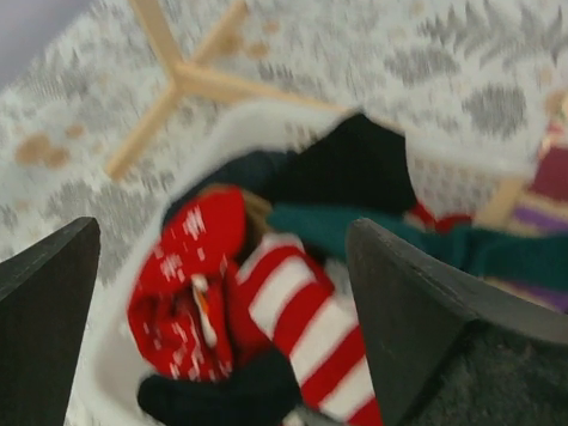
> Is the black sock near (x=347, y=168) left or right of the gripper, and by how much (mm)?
Around 86 millimeters right.
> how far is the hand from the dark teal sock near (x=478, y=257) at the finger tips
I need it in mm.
Approximately 186 millimeters.
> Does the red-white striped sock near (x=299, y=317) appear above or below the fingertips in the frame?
The red-white striped sock near (x=299, y=317) appears below the fingertips in the frame.
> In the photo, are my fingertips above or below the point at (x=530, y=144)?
In the photo, the fingertips are below the point at (x=530, y=144).
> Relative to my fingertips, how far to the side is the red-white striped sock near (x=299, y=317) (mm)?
From here, 37 millimeters right.
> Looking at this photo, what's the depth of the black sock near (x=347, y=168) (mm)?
It's 360 millimeters away.
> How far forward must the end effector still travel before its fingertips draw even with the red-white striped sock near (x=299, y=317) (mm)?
22 millimeters along the approach axis.
